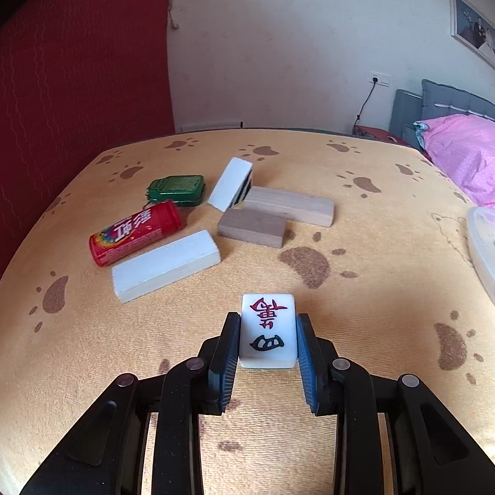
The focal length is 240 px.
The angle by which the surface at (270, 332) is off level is 3 degrees.
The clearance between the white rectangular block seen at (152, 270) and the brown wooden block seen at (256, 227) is 0.015 m.
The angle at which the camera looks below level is 45 degrees.
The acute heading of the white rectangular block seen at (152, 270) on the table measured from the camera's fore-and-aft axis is 64 degrees.
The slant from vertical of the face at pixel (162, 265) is 86 degrees.
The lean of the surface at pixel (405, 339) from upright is 90 degrees.
